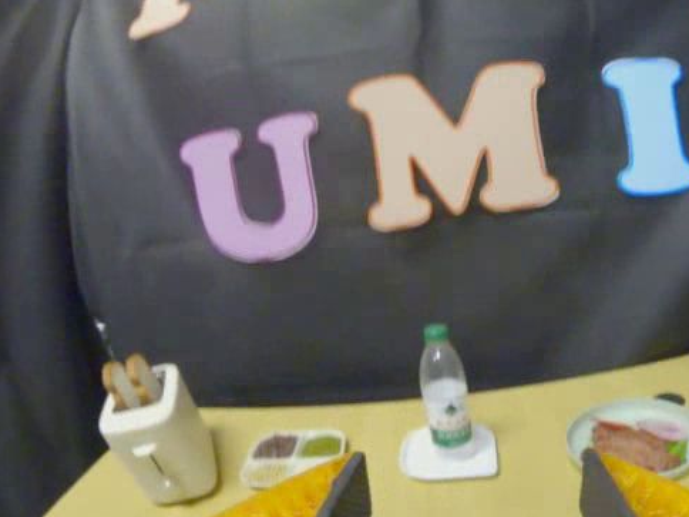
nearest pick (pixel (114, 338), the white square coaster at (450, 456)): The white square coaster at (450, 456)
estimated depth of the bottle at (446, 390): 56.2 cm
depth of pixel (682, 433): 46.1 cm
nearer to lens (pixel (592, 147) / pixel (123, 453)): Pixel (123, 453)
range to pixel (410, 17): 71.4 cm
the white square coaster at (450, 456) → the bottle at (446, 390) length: 12.4 cm
